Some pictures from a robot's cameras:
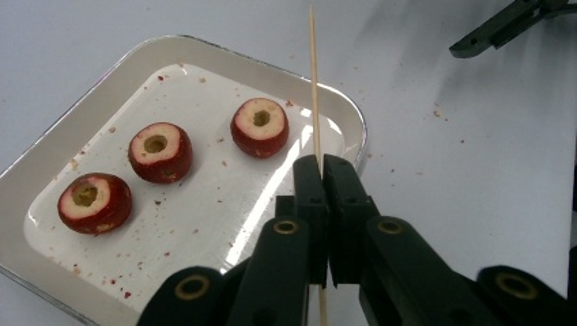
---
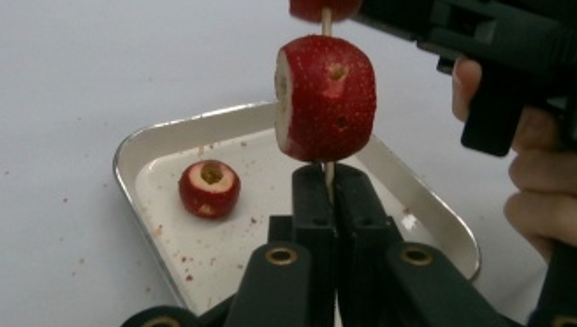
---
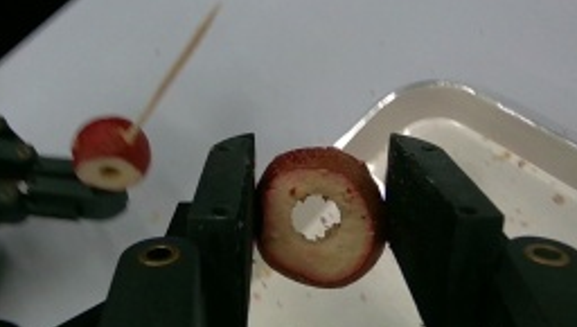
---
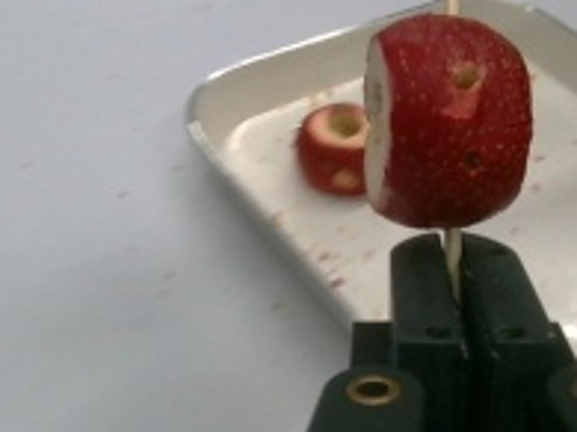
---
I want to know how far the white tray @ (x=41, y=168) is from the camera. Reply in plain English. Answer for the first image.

Close to 0.150 m.

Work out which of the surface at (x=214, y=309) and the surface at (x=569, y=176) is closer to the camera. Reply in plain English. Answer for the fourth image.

Pretty sure it's the surface at (x=214, y=309).

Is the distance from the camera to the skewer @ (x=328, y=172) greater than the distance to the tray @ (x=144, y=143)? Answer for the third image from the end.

no

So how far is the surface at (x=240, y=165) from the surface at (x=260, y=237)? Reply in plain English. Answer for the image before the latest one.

roughly 0.014 m

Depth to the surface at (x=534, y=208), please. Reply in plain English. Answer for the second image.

I'd estimate 0.128 m.

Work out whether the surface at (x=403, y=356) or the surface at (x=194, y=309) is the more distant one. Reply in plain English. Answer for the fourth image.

The surface at (x=194, y=309).

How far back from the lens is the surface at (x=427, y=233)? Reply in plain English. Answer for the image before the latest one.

Around 0.080 m.

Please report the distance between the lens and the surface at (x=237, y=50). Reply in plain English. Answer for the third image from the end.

Looks like 0.314 m.

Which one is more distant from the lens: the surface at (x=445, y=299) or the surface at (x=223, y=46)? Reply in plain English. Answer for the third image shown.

Looks like the surface at (x=223, y=46).

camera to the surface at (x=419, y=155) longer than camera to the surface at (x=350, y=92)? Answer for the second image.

yes

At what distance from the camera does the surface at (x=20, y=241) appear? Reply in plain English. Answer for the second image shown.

Around 0.158 m.

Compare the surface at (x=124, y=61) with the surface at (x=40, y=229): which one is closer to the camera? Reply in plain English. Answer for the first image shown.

The surface at (x=40, y=229) is the nearer one.

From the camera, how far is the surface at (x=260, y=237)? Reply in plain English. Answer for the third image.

Its depth is about 0.089 m.

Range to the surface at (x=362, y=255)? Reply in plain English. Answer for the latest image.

The depth is 0.180 m.

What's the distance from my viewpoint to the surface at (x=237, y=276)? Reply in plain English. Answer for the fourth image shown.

That's 0.179 m.

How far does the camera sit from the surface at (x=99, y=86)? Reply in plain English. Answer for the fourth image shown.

It's about 0.236 m away.

